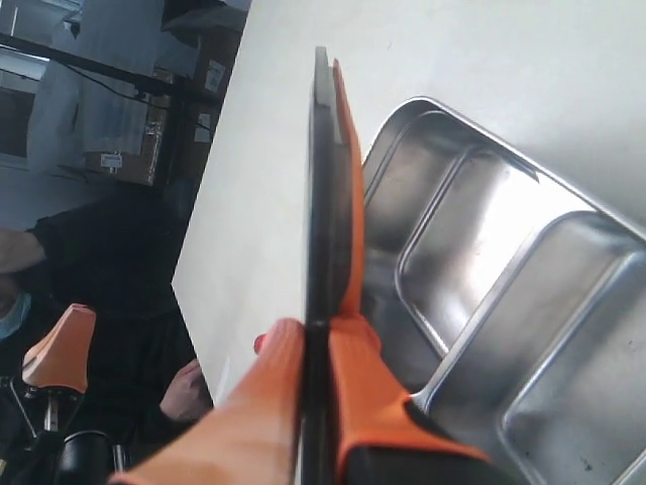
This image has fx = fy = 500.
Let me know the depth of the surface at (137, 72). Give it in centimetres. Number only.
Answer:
218.3
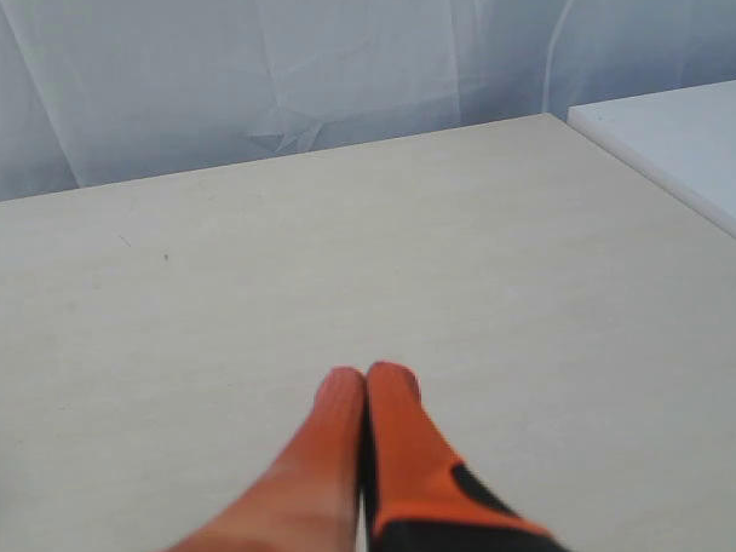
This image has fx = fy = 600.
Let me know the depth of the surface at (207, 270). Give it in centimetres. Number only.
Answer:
50.0
